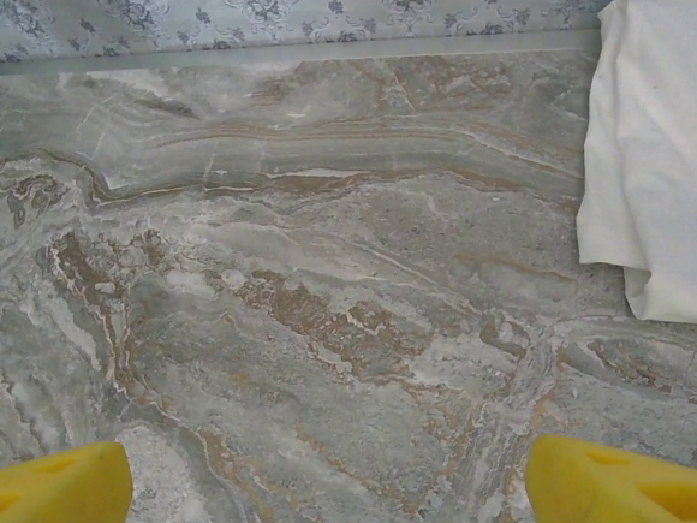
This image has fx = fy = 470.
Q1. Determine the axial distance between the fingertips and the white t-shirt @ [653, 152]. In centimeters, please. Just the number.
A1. 20.1

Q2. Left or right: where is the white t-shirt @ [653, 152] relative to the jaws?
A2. right

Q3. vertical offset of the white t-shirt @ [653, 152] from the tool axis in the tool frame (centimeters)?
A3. up 2.7

